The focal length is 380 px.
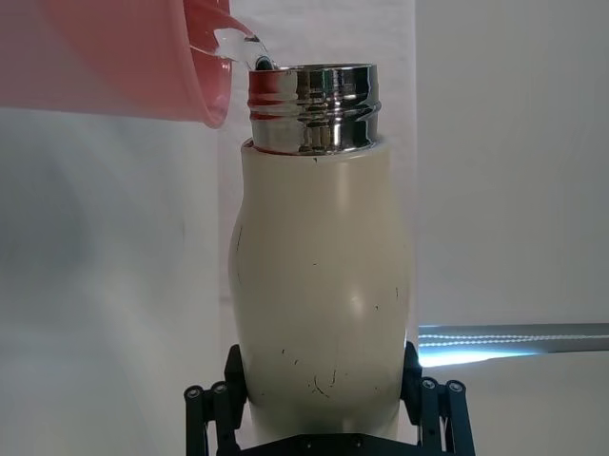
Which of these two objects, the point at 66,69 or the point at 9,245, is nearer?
the point at 66,69

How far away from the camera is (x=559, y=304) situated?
76.9 cm

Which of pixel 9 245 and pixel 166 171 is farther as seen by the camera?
pixel 166 171

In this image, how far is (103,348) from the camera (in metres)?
0.203

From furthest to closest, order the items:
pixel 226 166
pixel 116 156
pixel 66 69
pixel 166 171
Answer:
pixel 226 166, pixel 166 171, pixel 116 156, pixel 66 69

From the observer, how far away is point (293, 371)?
136 mm

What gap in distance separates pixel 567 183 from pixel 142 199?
78.3 centimetres

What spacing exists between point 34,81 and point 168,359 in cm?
26.1

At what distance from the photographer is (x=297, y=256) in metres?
0.117

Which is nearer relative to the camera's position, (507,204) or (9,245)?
(9,245)

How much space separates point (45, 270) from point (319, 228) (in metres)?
0.123

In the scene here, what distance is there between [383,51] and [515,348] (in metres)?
0.652

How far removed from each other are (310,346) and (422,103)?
0.669m

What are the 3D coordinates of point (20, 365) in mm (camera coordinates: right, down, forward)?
(-109, 50, 141)

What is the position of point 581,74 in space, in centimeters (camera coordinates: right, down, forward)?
(51.2, -29.9, 69.4)

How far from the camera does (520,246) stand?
74.7 centimetres

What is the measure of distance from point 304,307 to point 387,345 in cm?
3.7

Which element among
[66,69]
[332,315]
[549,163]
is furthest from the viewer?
[549,163]

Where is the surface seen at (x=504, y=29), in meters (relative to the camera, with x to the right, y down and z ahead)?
(0.361, -0.374, 0.679)

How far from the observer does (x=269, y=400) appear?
0.479 ft

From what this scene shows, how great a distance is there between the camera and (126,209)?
0.769 ft

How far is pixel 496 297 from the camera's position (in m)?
0.766

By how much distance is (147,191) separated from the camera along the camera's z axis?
269 millimetres
